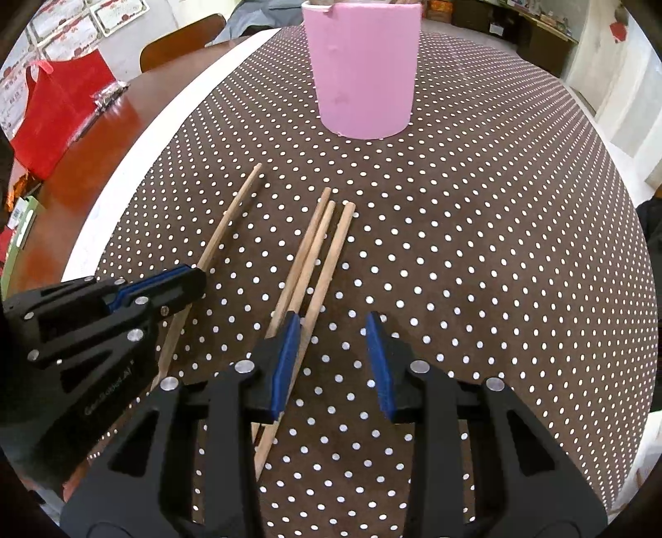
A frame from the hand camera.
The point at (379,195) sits 6.4 inches from the camera.
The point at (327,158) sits 7.1 inches from the camera.
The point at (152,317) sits 3.3 inches from the camera.
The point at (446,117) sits 7.7 inches from the camera.
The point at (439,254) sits 5.6 inches from the camera.
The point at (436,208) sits 6.1 inches from the camera.
